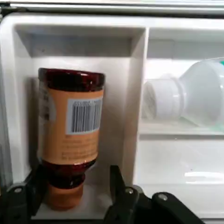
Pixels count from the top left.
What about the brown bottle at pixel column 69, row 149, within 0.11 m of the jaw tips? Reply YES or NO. YES.
